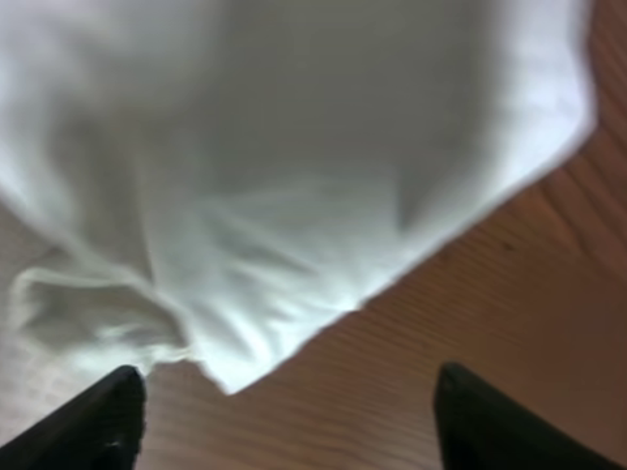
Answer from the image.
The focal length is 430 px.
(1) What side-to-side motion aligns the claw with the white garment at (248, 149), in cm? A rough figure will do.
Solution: left by 1
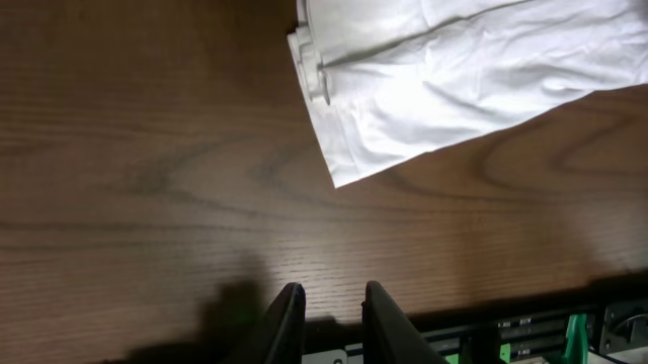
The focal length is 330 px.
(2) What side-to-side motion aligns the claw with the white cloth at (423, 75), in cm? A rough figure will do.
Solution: right by 8
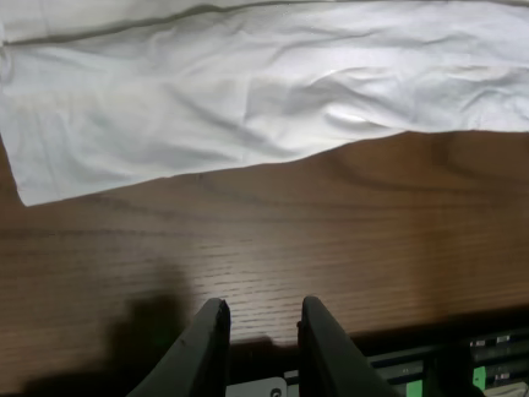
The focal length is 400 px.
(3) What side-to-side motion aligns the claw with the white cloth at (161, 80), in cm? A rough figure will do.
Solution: left by 6
